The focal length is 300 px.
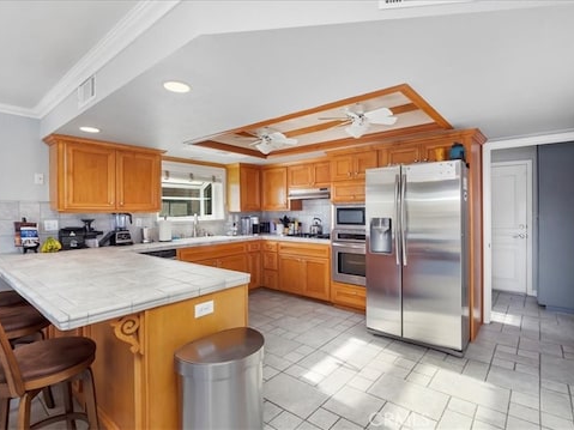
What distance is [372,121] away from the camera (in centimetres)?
260

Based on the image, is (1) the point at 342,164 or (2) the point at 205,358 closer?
(2) the point at 205,358

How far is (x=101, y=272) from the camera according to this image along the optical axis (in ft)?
7.22

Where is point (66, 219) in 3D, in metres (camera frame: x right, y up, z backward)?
(-2.57, -0.05, -3.77)

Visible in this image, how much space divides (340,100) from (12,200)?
3.56 m

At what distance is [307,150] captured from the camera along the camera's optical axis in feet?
14.0

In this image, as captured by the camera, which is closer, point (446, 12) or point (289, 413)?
point (446, 12)

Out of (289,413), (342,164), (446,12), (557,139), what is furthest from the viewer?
(342,164)

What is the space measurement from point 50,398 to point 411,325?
2979 millimetres

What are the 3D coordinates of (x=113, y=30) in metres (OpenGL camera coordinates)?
(-1.06, 1.13, -1.94)

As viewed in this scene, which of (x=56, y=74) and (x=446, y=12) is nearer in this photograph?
(x=446, y=12)

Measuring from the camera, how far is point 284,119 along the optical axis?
2.73 m

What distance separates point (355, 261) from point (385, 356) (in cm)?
137

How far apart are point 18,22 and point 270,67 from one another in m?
1.51

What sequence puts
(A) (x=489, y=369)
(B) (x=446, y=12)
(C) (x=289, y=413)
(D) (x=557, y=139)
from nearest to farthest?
(B) (x=446, y=12)
(C) (x=289, y=413)
(A) (x=489, y=369)
(D) (x=557, y=139)

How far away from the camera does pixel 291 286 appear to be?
15.9 feet

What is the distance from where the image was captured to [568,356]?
8.55 ft

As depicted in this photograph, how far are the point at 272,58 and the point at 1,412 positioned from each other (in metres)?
2.23

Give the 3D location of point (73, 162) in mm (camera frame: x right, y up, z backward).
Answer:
(-2317, 580, -3499)

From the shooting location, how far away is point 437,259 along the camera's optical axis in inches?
111

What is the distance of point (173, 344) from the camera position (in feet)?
5.46

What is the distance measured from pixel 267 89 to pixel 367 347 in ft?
8.42

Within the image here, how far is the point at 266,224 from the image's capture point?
5.91 metres
